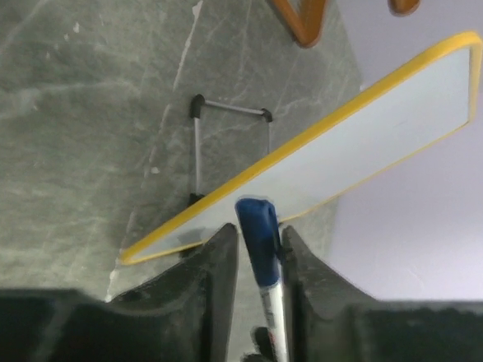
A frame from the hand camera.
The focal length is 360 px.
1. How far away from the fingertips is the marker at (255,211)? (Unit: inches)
approximately 0.8 inches
